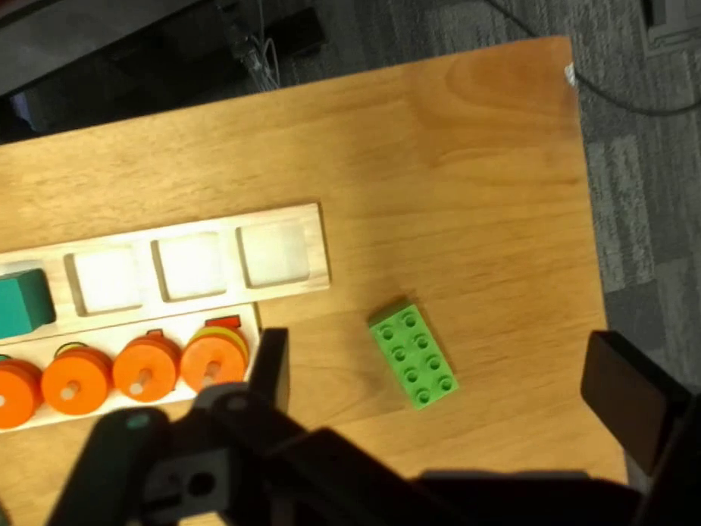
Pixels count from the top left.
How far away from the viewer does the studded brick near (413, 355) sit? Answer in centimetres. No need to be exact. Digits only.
35
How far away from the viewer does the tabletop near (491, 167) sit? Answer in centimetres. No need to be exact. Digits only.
35
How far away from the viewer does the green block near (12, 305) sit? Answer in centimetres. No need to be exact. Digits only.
30
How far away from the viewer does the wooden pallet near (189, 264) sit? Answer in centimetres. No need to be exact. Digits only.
34
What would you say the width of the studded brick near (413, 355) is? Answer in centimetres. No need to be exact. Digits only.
3
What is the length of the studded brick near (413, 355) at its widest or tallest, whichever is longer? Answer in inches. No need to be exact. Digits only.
3
